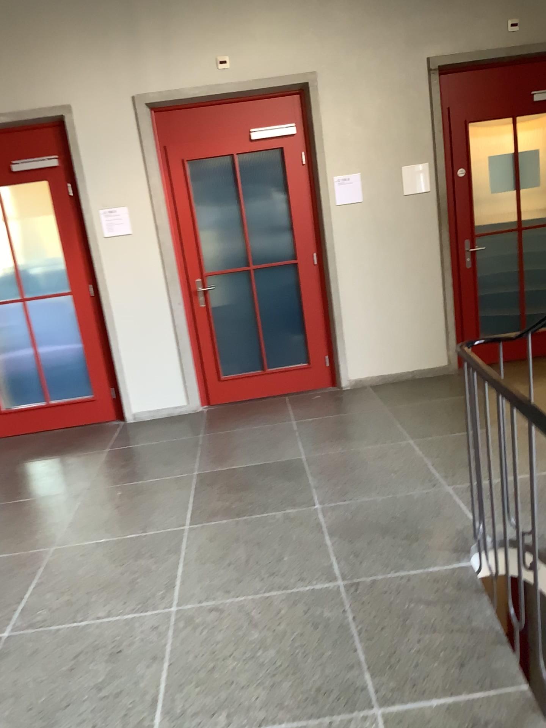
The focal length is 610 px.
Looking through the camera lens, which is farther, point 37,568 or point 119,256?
point 119,256

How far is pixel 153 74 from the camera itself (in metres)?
4.47

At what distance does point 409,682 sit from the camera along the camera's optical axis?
1.96 m

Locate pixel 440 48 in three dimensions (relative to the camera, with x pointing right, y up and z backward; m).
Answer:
(1.26, 2.36, -4.58)

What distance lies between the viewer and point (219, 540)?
296cm

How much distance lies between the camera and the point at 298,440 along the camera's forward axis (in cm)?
411

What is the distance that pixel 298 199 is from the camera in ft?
15.7

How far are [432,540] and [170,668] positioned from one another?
125 centimetres

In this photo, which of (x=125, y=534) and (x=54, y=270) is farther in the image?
(x=54, y=270)

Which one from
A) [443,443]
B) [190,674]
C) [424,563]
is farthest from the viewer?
[443,443]

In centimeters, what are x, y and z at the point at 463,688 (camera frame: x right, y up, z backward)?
(59, -102, -190)

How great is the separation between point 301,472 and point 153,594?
1.28 m

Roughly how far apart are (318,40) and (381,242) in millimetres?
1566

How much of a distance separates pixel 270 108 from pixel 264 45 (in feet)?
1.41

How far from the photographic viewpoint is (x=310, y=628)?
2.26m

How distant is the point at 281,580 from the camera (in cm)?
258

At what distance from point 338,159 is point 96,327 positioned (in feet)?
7.60

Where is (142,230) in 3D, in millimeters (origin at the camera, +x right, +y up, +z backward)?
(-1025, 1022, -4719)

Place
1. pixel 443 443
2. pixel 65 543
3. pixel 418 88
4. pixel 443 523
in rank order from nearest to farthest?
pixel 443 523, pixel 65 543, pixel 443 443, pixel 418 88

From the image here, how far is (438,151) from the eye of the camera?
15.6ft

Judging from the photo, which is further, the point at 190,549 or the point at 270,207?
the point at 270,207

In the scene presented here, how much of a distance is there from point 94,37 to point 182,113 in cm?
79

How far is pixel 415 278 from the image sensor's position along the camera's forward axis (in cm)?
497
